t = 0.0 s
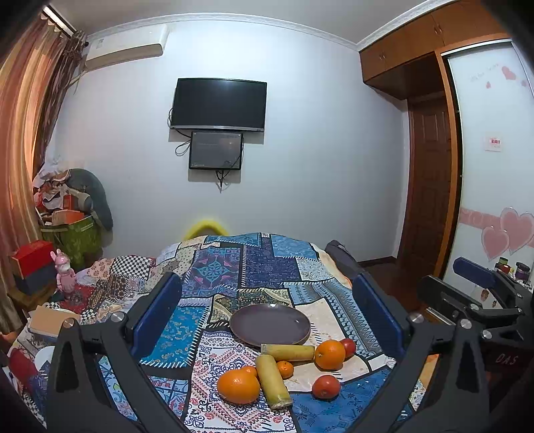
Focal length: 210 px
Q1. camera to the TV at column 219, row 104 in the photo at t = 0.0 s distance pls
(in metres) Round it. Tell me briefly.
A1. About 1.4 m from the camera.

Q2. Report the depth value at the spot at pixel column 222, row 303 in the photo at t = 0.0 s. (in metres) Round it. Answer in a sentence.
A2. The camera is 0.5 m from the spot at pixel column 222, row 303 in the photo at t = 0.0 s.

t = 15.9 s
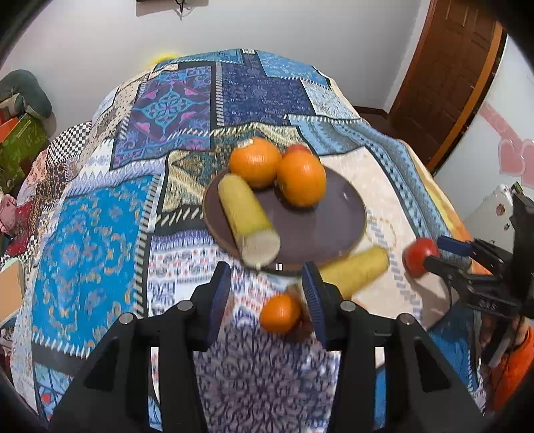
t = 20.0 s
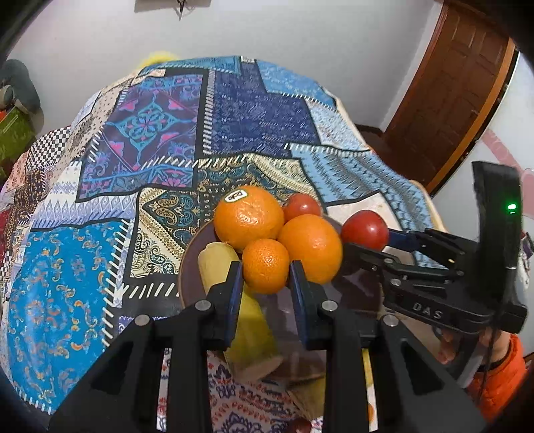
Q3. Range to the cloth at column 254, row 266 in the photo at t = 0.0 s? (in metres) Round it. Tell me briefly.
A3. The depth is 0.7 m.

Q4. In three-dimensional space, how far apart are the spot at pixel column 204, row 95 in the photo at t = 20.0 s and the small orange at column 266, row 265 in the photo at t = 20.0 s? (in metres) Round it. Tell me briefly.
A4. approx 0.3 m

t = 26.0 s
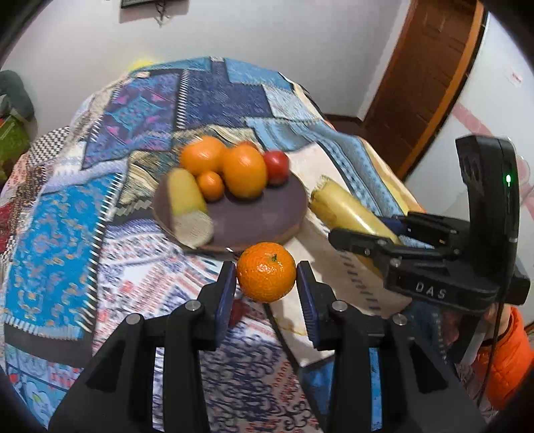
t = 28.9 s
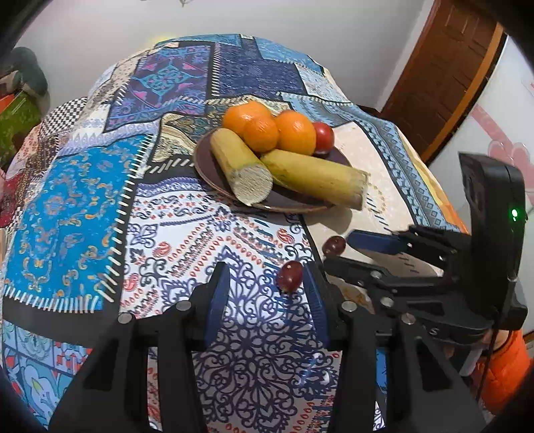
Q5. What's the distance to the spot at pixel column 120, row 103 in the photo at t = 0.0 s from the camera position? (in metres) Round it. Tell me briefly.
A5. Depth: 1.2 m.

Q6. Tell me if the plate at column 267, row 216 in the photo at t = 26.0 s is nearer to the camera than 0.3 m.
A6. yes

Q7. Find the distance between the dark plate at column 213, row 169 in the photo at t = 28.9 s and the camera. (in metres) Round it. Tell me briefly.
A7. Estimated at 0.2 m.

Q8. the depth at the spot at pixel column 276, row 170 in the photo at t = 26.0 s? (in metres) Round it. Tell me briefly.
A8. Approximately 0.3 m.

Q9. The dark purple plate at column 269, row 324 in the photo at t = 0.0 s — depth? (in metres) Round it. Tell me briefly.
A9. Roughly 0.5 m.

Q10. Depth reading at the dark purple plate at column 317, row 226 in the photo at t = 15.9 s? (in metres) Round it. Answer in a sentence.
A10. The dark purple plate at column 317, row 226 in the photo at t = 15.9 s sits about 0.2 m away.

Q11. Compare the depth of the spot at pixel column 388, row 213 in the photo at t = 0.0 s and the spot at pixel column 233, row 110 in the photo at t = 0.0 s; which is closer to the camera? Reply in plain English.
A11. The spot at pixel column 233, row 110 in the photo at t = 0.0 s, I think.

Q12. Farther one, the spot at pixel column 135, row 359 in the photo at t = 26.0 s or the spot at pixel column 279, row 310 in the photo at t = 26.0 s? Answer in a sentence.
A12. The spot at pixel column 279, row 310 in the photo at t = 26.0 s lies farther out.

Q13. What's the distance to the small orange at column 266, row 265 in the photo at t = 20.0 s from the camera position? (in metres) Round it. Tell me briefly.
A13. It's about 0.1 m away.

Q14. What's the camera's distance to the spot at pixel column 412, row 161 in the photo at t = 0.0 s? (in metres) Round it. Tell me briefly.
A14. Its depth is about 1.9 m.

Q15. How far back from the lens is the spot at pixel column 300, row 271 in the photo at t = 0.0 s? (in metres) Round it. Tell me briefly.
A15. Its depth is about 0.7 m.

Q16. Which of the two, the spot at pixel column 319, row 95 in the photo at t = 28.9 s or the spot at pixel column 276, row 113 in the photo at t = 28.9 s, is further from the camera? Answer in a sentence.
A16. The spot at pixel column 319, row 95 in the photo at t = 28.9 s lies farther out.

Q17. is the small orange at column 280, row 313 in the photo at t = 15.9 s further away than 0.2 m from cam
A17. no

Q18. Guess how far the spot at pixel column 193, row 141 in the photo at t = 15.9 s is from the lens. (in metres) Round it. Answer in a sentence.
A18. The camera is 0.3 m from the spot at pixel column 193, row 141 in the photo at t = 15.9 s.

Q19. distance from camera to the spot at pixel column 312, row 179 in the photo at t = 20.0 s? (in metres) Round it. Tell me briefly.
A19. 0.3 m from the camera.

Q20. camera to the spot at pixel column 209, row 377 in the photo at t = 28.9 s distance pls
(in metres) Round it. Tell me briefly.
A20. 0.1 m from the camera.

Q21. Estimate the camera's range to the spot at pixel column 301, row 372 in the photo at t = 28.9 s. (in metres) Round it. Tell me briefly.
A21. It's 0.1 m away.

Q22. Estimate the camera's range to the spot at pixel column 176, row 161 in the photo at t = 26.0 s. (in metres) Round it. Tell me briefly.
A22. Depth: 0.3 m.

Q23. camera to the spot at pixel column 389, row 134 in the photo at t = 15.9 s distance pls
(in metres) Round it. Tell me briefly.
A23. Approximately 1.7 m.

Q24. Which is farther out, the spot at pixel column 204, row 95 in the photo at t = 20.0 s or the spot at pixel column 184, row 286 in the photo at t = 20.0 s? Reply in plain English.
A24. The spot at pixel column 204, row 95 in the photo at t = 20.0 s, by depth.

